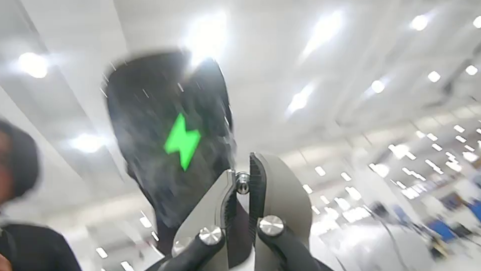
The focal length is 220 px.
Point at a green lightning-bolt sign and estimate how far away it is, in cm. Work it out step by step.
Pixel: (182, 141)
Edge pixels: (168, 136), (196, 148)
Span in the image = √((196 − 168)² + (148 − 136)²) = 30 px
Real span ≈ 3.7 cm
Distance from the camera = focal length × real span ÷ span in the image = 220 × 3.7 ÷ 30 = 27.1 cm
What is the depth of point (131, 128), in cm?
27.2
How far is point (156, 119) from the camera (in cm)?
27.5
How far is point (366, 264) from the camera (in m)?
0.32
